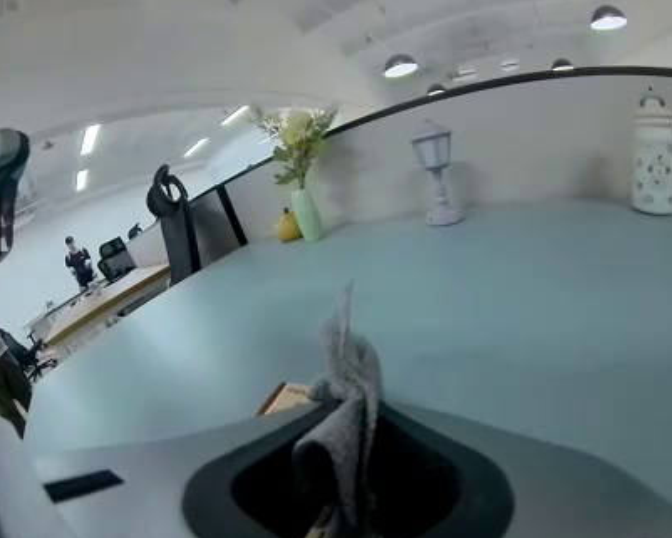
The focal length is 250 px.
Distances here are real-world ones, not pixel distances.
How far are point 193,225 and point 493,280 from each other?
0.917m

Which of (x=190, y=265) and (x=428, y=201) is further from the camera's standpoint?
(x=190, y=265)

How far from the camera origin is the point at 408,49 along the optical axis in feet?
13.165

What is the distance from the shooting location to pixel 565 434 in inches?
3.33

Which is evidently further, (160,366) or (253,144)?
(253,144)

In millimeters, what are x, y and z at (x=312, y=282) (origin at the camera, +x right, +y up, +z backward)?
(-36, -20, -382)

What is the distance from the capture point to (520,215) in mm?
374

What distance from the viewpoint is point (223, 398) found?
200mm

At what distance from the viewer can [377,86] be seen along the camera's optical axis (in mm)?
4803

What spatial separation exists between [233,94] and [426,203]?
3283 mm

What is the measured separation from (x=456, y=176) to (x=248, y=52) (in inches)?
148.18

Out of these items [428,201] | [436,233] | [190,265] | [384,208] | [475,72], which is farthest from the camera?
[475,72]

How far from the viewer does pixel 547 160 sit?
0.379m

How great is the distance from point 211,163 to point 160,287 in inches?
212.95

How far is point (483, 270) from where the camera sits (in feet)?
0.853

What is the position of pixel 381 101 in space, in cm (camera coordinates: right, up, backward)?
(95.8, 377.9, -502.0)

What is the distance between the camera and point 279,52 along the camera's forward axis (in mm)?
3063
